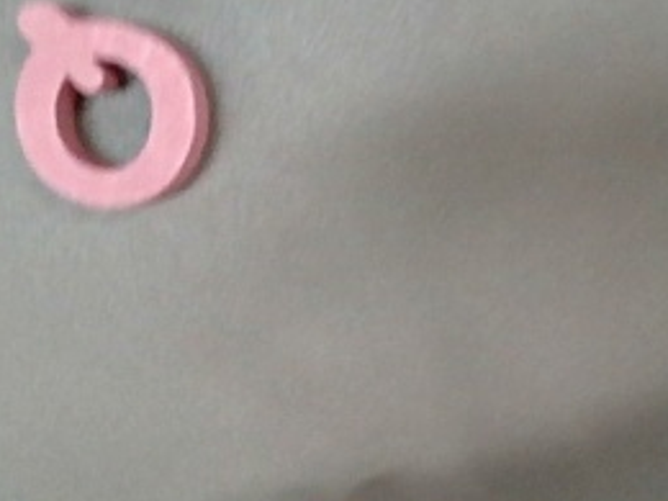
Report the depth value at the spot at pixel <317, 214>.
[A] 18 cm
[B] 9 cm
A
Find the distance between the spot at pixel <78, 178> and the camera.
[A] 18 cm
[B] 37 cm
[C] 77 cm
A
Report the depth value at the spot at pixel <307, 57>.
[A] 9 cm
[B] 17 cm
B
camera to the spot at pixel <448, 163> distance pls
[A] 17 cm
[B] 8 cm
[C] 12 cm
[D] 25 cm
A
